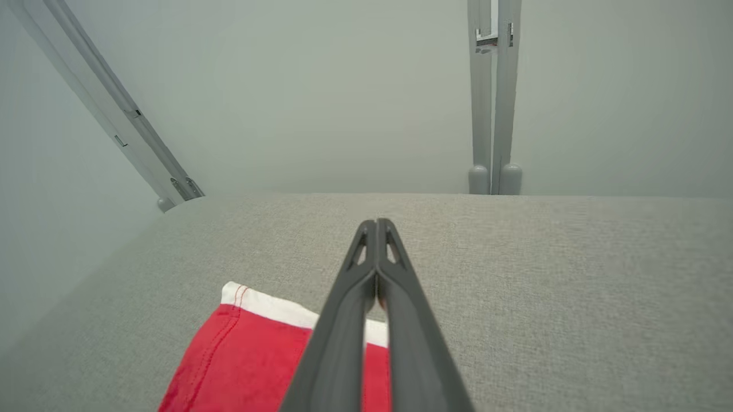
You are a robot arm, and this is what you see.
[request] Given the surface at (105,280) and the surface at (459,341), return the one farther from the camera.
[reply] the surface at (105,280)
[request] Next: the surface at (564,265) or the surface at (141,135), which is closer to the camera?
[reply] the surface at (564,265)
[request] Can you tell if the surface at (310,181) is more than 30 cm away from the camera? (yes/no)
[reply] yes
[request] depth from camera for the surface at (607,181)
(in centimeters)
[reply] 53.6 cm
[request] Say how far the surface at (310,181) is from the surface at (607,181). (in centimeters)
[reply] 69.2 cm
[request] Depth of the surface at (123,106) from the viewer (centimeters)?
[reply] 84.3 cm
[request] What's the length of the vector from the surface at (123,106) to the surface at (141,135) (centimeters)?
[reply] 9.5 cm
[request] Next, the distance between the surface at (564,265) and the surface at (459,341). (in centimeters)
[reply] 11.8 cm
